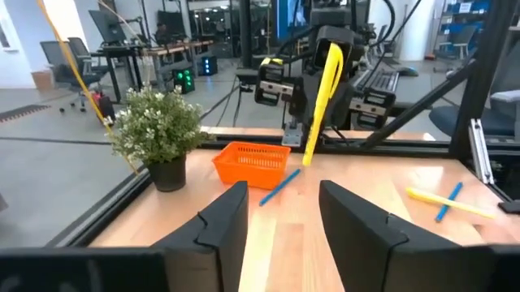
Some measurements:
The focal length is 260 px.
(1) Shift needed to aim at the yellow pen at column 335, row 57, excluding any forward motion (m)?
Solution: right 0.071; up 0.051
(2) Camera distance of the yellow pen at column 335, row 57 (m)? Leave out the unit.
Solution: 0.296
